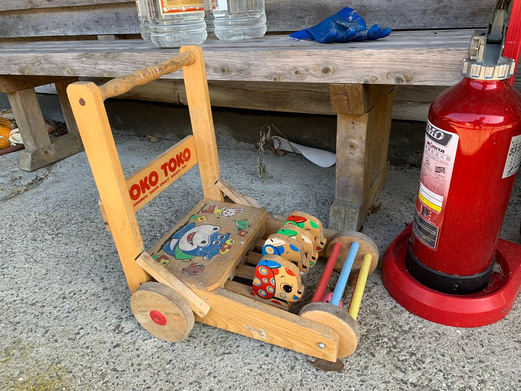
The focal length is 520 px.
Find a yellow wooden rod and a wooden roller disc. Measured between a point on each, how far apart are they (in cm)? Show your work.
Yellow wooden rod: at (360, 286), depth ≈ 82.9 cm
Wooden roller disc: at (162, 312), depth ≈ 80.1 cm
Gap in the image plane ≈ 31.4 cm
Depth gap = 82.9 - 80.1 = 2.8 cm
Straight-line distance = √(gap in the image plane² + depth gap²) = √(31.4² + 2.8²) = 31.5 cm
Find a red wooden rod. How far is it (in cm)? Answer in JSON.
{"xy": [326, 273], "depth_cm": 84.0}
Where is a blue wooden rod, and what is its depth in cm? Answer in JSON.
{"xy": [344, 274], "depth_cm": 84.1}
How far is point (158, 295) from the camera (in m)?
0.788
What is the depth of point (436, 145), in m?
0.747
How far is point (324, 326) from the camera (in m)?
0.750
